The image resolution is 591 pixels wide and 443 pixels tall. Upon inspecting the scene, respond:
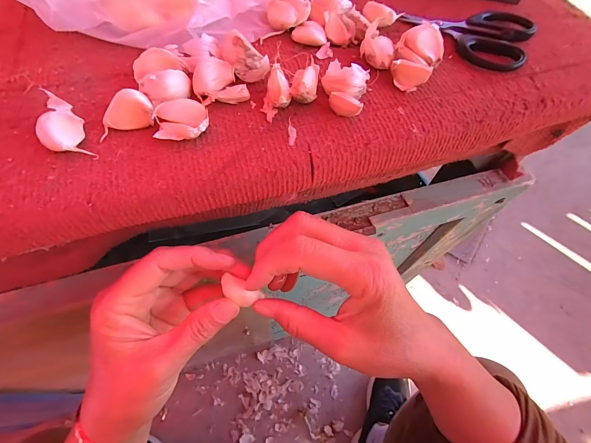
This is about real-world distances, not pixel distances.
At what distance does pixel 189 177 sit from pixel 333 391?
767 mm

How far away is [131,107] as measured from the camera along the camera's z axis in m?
0.184

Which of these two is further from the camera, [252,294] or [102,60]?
[102,60]

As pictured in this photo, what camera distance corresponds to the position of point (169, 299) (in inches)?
8.64

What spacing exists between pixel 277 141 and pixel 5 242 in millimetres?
168

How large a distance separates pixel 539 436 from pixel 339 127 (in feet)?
0.937

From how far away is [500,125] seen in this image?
0.218 m

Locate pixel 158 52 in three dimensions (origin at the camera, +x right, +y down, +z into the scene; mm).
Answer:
(-93, -116, 200)

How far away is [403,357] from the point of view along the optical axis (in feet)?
0.591

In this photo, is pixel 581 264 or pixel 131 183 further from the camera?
pixel 581 264

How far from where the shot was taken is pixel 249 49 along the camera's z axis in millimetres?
207

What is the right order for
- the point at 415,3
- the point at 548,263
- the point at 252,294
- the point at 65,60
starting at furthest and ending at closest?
1. the point at 548,263
2. the point at 415,3
3. the point at 65,60
4. the point at 252,294

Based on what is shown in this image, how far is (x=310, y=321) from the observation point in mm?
186

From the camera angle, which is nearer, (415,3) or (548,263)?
(415,3)

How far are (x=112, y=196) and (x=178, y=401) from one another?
2.471 ft

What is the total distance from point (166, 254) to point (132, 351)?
0.212ft

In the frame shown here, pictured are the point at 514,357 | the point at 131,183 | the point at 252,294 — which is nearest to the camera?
the point at 131,183

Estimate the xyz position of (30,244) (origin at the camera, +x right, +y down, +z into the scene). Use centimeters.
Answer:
(-15.6, 1.3, 17.2)

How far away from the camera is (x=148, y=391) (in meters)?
0.184

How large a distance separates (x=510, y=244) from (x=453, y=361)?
1.006 metres

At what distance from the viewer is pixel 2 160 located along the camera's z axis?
0.176 meters

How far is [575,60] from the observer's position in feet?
0.779

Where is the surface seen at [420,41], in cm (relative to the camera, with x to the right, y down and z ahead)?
(9.2, -13.2, 21.4)
